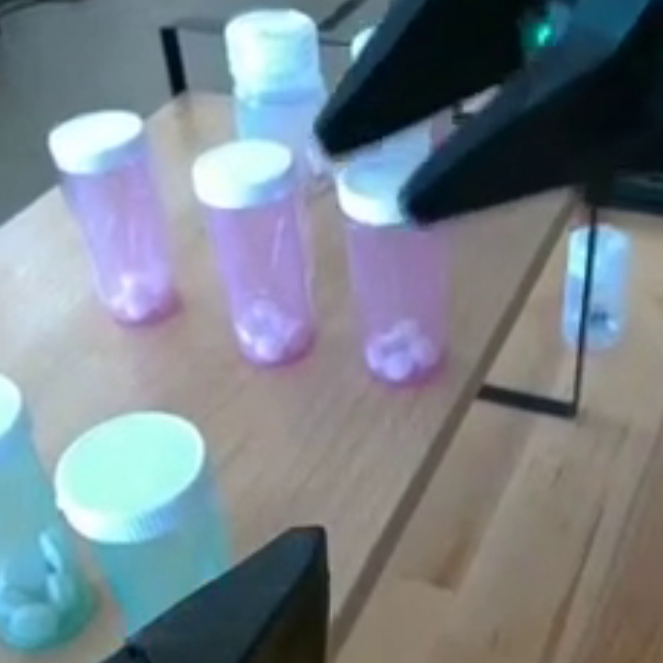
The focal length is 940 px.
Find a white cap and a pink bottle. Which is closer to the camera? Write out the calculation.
White cap: at (134, 467), depth ≈ 16.4 cm
Pink bottle: at (96, 143), depth ≈ 26.5 cm
Depths: 16.4 < 26.5
Closer to the camera: white cap
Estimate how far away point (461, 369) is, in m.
0.28
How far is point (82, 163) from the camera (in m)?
0.26
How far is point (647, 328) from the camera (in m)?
0.52
